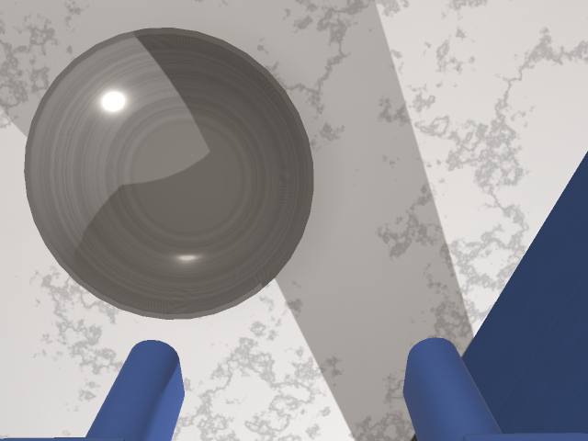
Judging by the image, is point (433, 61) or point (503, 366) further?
point (503, 366)

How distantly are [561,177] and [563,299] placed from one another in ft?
1.534

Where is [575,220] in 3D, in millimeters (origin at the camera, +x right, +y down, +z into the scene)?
(475, -1, 666)

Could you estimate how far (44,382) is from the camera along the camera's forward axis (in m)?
0.261

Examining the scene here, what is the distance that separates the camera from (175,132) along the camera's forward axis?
23.6 centimetres

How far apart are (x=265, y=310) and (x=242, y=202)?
0.232 feet

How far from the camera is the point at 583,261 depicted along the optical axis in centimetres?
60.6

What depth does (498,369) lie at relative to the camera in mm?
664

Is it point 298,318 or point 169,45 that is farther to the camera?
point 298,318

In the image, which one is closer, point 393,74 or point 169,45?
point 169,45

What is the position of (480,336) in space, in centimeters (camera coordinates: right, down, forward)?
(35.4, 22.1, 75.2)

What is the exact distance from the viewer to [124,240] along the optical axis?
23.6cm

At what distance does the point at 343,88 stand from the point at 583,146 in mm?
150

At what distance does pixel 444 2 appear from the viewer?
0.229 meters

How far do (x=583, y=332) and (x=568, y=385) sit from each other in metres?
0.076

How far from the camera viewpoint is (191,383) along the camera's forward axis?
0.260 m

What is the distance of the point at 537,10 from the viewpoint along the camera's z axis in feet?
0.752
